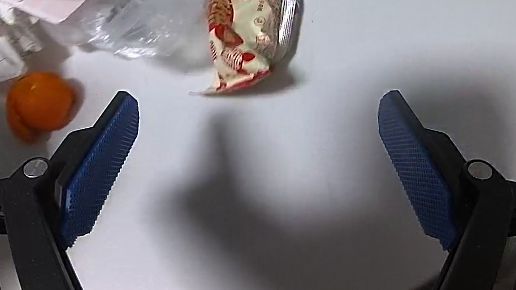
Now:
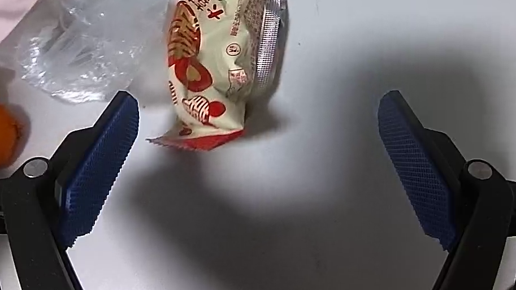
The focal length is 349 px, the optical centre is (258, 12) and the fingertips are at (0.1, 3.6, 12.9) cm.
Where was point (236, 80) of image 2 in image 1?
[262, 43]
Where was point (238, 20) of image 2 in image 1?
out of view
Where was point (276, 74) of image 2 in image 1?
[293, 45]
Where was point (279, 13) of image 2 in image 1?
out of view
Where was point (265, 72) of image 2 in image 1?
[285, 41]
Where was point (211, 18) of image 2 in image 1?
out of view
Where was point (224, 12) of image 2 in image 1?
out of view
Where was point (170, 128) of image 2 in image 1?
[210, 83]
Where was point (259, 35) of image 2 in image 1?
[279, 14]
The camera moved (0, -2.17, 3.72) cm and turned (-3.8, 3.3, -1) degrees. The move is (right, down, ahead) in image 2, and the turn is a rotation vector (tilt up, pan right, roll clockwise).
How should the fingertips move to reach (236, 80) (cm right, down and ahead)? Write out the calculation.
Match in image 1: (262, 43)
Lens distortion: small
With the camera's turn undone = (262, 43) rotated by (3.8, -3.3, 1) degrees = (242, 20)
Disparity in y = 20 - 80 = -60 px
Pixels from centre = 20 - 12 = 8 px
Depth = (focal length × move down - pixels from centre × move ahead) / disparity = (349 × (-2.17) - 8 × 3.72) / (-60) = (-757.33 - 29.76) / (-60) = -787.09 / (-60) = 13.1 cm
Right of the camera = (x - centre x) × depth / focal length = (236 - 258) × 13.1 / 349 = -0.8 cm
Down from the camera = (y - centre y) × depth / focal length = (80 - 12) × 13.1 / 349 = 2.6 cm
Offset = (right, down, depth) - fingertips = (-0.8, 2.6, 13.1) - (0.1, 3.6, 12.9) = (-0.9, -1.0, 0.2) cm
Would closing now pinch that exact spot? maybe
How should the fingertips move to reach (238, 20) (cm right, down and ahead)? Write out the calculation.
Match in image 1: out of view, so can't triangulate
Depth by eye ≈ 13.7 cm
Right of the camera = (x - centre x) × depth / focal length = (238 - 258) × 13.7 / 349 = -0.8 cm
Down from the camera = (y - centre y) × depth / focal length = (20 - 12) × 13.7 / 349 = 0.3 cm
Offset = (right, down, depth) - fingertips = (-0.8, 0.3, 13.7) - (0.1, 3.6, 12.9) = (-0.9, -3.3, 0.8) cm
Would closing now pinch that exact spot? no
